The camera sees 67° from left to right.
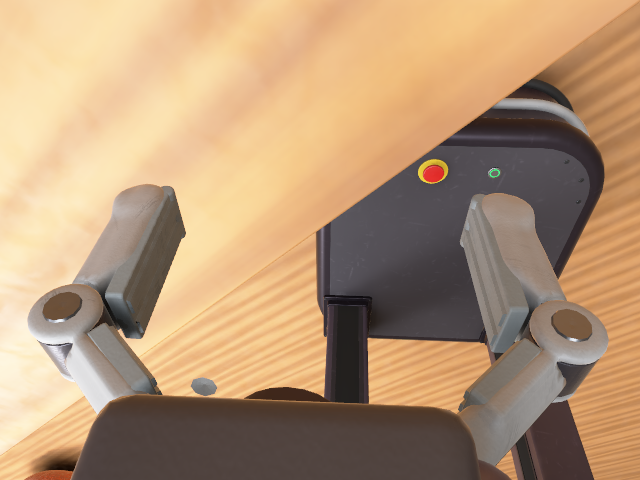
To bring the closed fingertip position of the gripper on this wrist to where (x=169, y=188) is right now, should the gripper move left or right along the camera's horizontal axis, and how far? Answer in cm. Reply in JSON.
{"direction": "left", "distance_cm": 3.6}

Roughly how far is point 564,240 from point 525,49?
0.79 meters

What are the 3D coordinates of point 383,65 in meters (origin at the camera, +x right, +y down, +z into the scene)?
(0.024, -0.066, 0.185)

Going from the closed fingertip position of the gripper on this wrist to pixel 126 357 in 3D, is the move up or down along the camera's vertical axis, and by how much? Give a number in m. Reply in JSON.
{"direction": "down", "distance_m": 0.027}

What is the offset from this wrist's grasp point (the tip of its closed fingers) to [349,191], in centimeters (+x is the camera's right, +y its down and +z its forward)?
(1.3, -1.6, 10.8)

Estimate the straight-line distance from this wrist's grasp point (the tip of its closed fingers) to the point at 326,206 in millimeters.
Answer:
115

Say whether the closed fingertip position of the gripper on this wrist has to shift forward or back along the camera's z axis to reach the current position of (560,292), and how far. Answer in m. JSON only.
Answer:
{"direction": "back", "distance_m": 0.028}

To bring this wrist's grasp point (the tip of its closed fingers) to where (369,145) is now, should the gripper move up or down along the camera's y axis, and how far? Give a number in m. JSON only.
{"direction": "up", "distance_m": 0.034}

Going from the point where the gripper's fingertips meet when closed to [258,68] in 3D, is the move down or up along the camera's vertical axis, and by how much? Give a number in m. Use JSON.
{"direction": "up", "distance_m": 0.060}

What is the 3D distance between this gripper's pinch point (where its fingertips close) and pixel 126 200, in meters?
0.05

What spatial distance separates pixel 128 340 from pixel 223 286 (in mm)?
94

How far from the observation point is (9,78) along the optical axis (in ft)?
0.65

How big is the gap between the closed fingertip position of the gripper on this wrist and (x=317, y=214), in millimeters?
119

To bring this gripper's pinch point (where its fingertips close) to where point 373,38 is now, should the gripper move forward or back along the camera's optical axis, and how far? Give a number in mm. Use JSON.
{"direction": "forward", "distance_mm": 58}

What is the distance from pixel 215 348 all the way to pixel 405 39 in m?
1.60

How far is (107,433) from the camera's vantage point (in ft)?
0.12

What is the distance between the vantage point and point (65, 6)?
0.18 m

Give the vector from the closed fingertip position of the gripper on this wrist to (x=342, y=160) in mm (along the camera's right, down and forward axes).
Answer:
(10, -28, 96)

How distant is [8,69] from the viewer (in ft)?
0.64

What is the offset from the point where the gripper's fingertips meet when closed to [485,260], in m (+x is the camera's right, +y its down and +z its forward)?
(0.034, 0.011, -0.018)
